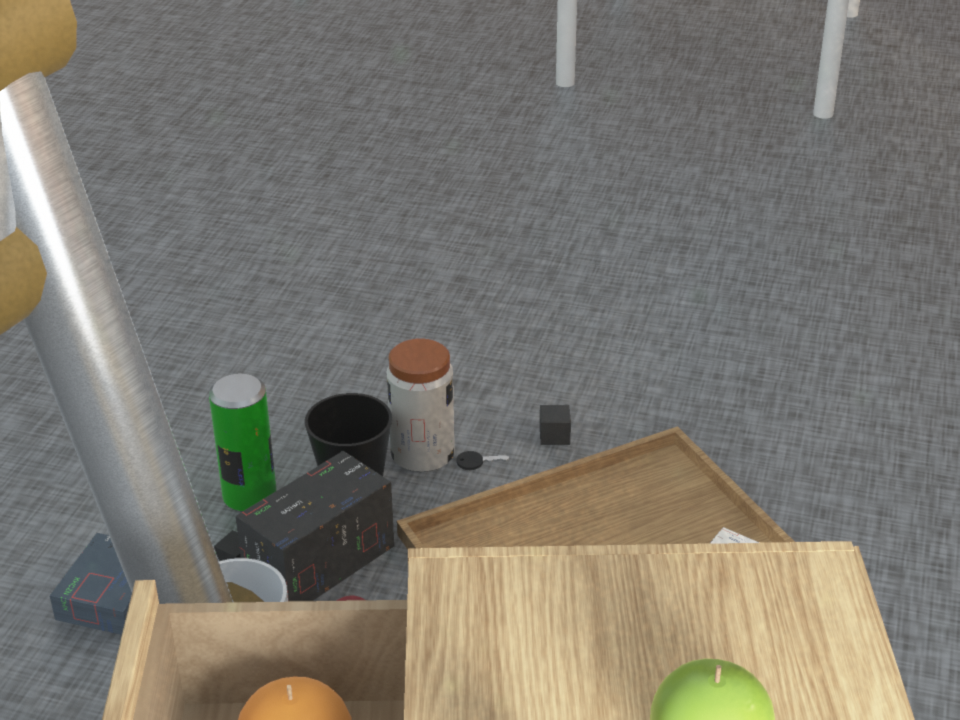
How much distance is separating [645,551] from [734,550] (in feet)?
0.178

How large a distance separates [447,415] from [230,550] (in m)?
0.252

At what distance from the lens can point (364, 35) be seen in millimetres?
2435

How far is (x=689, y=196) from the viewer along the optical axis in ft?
6.569

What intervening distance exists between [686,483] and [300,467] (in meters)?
0.387

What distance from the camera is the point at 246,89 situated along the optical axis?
227.5 cm

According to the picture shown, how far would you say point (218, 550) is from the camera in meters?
1.413

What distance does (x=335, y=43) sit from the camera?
2.410m

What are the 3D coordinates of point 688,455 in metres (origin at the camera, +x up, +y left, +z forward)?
(-0.097, -0.211, 1.552)

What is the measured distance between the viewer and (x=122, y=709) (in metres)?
0.847

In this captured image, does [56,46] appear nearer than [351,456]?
Yes

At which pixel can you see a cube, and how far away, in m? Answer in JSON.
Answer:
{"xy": [555, 425], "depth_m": 1.561}

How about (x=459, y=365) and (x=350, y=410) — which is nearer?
(x=350, y=410)

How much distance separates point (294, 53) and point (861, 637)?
170.9 centimetres

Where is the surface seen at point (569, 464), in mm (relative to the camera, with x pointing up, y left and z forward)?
(-104, -89, 1523)

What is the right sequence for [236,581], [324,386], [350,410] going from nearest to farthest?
[236,581], [350,410], [324,386]

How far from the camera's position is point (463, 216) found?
196.3cm

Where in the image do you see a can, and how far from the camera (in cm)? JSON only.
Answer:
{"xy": [242, 440], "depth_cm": 143.8}

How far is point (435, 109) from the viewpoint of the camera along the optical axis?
221.7 centimetres
